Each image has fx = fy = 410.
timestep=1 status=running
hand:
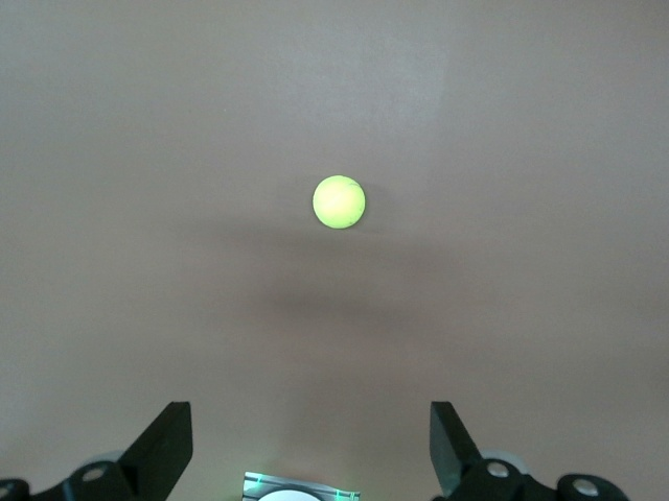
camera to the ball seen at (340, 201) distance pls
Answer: Approximately 49.6 centimetres
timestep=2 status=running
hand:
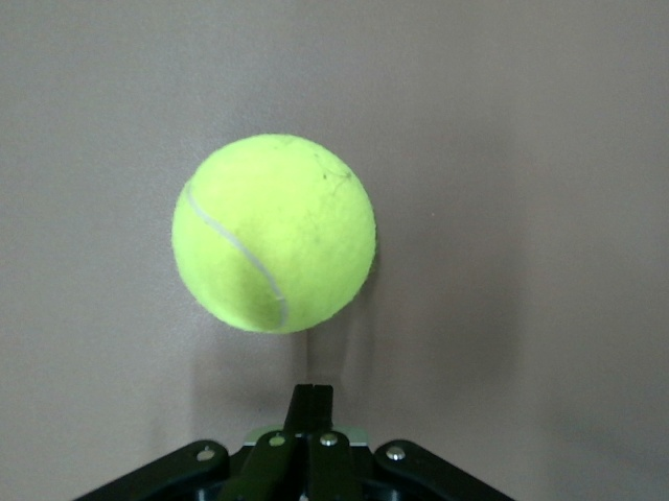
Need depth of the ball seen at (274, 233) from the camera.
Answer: Approximately 11.3 centimetres
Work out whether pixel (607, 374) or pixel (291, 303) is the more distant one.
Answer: Pixel (607, 374)
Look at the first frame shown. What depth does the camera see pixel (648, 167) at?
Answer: Approximately 51.6 centimetres
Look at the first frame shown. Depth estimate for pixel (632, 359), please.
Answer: Approximately 58.4 centimetres
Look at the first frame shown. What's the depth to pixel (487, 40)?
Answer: Approximately 48.6 centimetres
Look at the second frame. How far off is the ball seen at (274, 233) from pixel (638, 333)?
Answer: Approximately 16.6 centimetres
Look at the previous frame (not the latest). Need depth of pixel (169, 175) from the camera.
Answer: Approximately 54.5 centimetres
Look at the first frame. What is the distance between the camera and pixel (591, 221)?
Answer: Approximately 53.6 centimetres
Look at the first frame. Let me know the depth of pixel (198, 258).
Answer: Approximately 57.4 centimetres
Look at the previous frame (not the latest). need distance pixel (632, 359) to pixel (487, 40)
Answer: Approximately 49.2 centimetres
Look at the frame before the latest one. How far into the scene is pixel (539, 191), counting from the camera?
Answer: Approximately 52.9 centimetres
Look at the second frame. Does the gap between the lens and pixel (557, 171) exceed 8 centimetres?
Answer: Yep
